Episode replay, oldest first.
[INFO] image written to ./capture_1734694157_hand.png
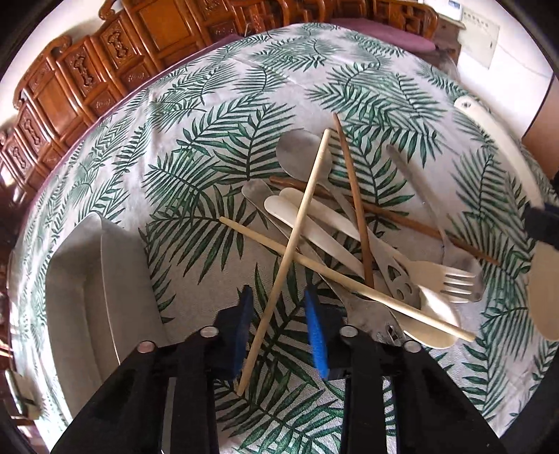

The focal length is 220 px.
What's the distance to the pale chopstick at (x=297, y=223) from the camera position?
13.3 centimeters
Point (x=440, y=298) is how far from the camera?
10.2 centimeters
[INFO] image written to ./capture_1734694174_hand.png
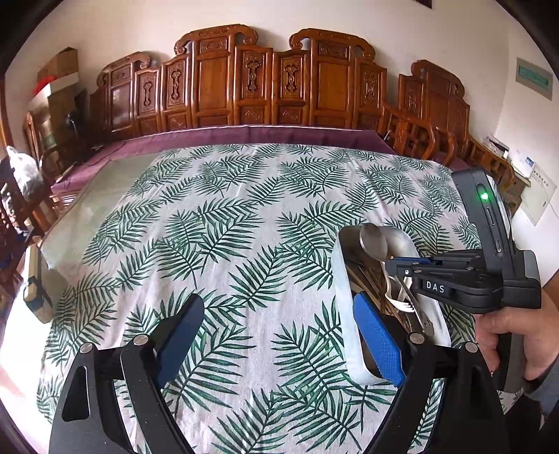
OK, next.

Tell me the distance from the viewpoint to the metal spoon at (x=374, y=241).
27.0 centimeters
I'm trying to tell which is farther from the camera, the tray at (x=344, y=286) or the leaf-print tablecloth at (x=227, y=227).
The leaf-print tablecloth
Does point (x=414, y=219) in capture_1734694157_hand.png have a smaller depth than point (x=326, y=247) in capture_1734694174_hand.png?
Yep
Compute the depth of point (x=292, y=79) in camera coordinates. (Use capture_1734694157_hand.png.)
22.8 centimeters
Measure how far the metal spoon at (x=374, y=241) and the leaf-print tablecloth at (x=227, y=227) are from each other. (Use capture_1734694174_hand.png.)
23.5 centimeters
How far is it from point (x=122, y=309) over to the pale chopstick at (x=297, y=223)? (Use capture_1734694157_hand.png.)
12.5 centimeters
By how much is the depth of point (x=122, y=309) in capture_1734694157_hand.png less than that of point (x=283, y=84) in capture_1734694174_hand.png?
90.9 centimeters
